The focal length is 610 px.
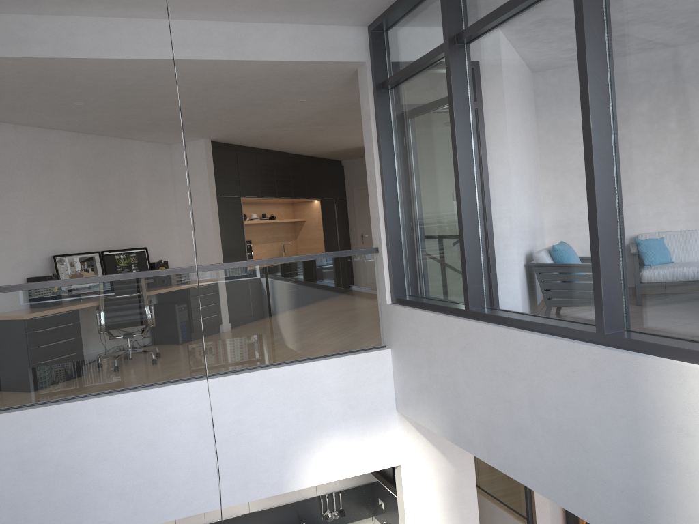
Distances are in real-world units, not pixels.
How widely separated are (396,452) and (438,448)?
43 cm

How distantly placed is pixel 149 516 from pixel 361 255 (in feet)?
8.81

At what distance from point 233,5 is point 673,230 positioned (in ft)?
11.1

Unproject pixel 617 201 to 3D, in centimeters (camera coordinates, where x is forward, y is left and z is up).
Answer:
(297, -131, 30)

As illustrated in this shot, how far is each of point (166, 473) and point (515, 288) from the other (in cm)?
300

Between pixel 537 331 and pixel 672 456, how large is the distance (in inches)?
39.7

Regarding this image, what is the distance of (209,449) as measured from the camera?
480 cm

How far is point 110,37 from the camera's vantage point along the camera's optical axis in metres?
4.48

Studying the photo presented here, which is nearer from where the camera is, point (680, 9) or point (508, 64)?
point (680, 9)

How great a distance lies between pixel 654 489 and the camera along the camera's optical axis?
2719 millimetres

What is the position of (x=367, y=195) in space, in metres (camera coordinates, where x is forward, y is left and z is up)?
(12.34, -0.37, 1.36)

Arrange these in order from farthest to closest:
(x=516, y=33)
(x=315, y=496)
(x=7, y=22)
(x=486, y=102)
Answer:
(x=315, y=496) > (x=7, y=22) > (x=486, y=102) > (x=516, y=33)

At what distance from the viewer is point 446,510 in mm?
5564

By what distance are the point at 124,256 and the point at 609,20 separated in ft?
20.4

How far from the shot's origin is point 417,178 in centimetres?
490

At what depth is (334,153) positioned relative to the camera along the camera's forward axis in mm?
11279

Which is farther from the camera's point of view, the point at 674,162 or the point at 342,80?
the point at 342,80

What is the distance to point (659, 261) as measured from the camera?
2772 mm

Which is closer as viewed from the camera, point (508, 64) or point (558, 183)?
point (558, 183)

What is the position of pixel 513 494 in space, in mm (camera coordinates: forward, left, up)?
(7109, -1928, -2729)

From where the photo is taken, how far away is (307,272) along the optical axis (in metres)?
5.16

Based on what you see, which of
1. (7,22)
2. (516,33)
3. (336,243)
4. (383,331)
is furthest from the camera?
(336,243)

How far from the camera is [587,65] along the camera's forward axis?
2893 millimetres
